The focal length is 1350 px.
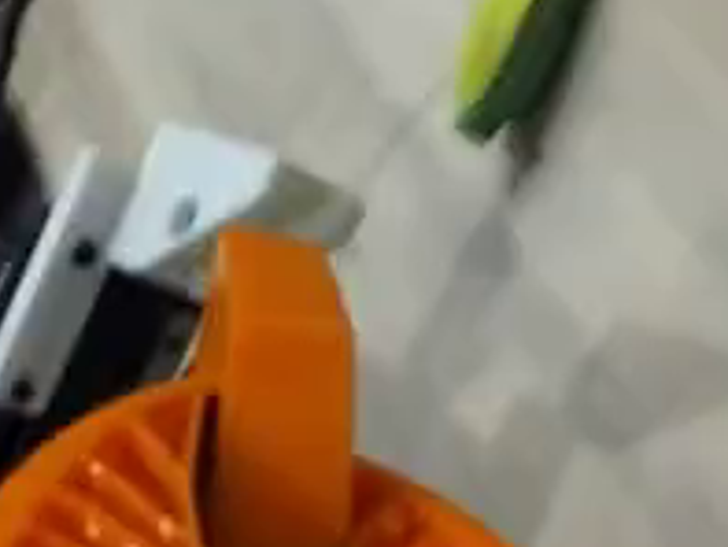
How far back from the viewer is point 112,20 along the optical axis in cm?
84.8

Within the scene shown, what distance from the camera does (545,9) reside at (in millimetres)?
502

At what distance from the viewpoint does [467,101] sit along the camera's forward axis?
19.86 inches

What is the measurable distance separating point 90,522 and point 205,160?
0.581 ft

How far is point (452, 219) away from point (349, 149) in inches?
3.45

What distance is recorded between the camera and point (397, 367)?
0.53m

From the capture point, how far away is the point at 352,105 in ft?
2.01

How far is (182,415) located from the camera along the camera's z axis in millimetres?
183

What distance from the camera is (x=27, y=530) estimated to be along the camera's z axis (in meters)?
0.16

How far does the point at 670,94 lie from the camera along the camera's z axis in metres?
0.47

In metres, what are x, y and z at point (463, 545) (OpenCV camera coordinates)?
(0.013, 0.035, 0.173)

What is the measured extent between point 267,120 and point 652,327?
0.912ft

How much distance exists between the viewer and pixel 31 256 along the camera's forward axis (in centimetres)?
35.1

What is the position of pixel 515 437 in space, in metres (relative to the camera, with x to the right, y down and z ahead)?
(0.051, 0.057, 0.468)

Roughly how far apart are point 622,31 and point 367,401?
165mm

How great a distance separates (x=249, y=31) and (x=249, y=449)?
54.8 cm

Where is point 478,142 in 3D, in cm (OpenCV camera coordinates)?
(4.1, -4.7, 50.5)

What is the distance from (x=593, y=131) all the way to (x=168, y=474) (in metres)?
0.34
